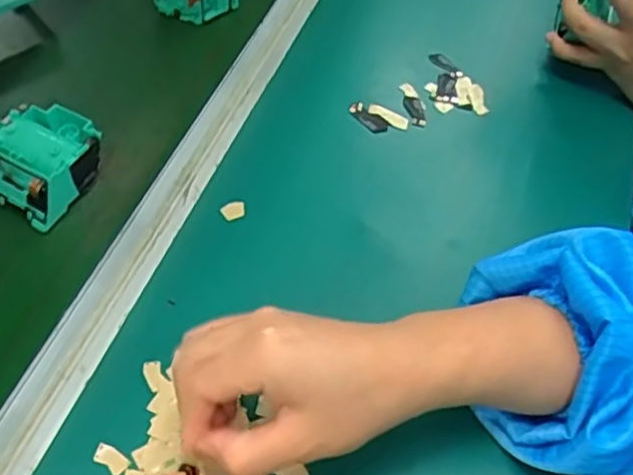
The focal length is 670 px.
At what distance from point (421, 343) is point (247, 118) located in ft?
0.89

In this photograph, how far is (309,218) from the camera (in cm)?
48.6

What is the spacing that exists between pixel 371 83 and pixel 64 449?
1.246 feet

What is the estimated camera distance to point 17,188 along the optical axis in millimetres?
469

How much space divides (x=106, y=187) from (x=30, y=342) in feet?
0.42

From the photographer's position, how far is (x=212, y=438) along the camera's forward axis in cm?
33.0

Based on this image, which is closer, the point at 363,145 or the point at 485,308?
the point at 485,308

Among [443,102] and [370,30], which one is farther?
[370,30]

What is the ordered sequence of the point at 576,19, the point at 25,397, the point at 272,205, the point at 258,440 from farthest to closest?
the point at 576,19
the point at 272,205
the point at 25,397
the point at 258,440

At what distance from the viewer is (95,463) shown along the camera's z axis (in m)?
0.37

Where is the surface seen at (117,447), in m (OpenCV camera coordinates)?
(-0.112, 0.119, 0.378)

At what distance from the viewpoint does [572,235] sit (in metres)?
0.39

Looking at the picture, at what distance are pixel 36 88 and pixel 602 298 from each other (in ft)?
1.57

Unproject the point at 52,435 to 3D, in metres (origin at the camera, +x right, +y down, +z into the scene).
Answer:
(-0.150, 0.113, 0.379)

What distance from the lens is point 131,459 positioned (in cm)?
37.4

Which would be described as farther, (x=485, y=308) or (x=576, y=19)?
(x=576, y=19)

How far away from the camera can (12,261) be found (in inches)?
17.94

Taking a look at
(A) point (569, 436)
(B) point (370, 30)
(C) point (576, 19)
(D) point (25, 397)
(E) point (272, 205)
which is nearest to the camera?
(A) point (569, 436)

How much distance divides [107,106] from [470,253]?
1.036ft

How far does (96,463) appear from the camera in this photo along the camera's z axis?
372 mm

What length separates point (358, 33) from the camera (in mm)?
620

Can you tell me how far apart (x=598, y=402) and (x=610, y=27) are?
0.32 meters

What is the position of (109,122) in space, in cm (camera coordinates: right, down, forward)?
(-16.8, -9.3, 54.2)
